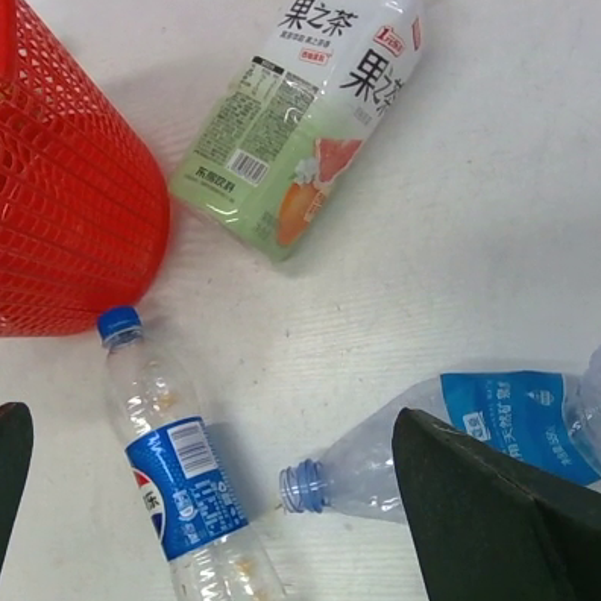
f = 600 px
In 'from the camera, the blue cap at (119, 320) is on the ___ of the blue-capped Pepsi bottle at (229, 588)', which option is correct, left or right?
Left
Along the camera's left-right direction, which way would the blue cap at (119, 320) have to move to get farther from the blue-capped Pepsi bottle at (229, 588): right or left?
Left
